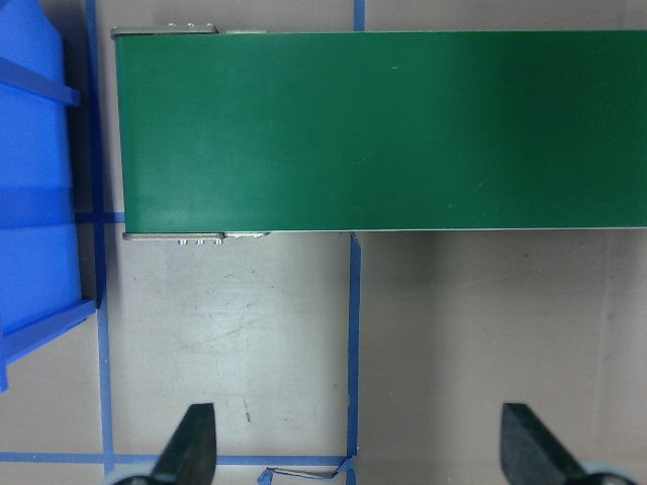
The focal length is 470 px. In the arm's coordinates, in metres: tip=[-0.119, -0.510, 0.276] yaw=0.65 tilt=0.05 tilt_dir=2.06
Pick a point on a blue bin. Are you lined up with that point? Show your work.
Blue bin: pixel (41, 303)
Where the gripper would land: (339, 286)
Gap right in the picture ≈ -0.241 m
Gap up in the picture ≈ 0.001 m
Picture right, in the arm's axes = (cos(yaw), sin(yaw)) = (cos(0.65), sin(0.65)) = (0.796, 0.605)
Picture up, in the arm's axes = (-sin(yaw), cos(yaw)) = (-0.605, 0.796)
Move = gap right × picture right + gap up × picture up = -0.241 × (0.796, 0.605) + 0.001 × (-0.605, 0.796) = (-0.192, -0.145) m
Goal = tip + move = (-0.119, -0.510) + (-0.192, -0.145) = (-0.311, -0.655) m
Length of the move = √((-0.192)² + (-0.145)²) = 0.241 m
Lined up (within 0.02 m)? 0.241 ≥ 0.02, so no
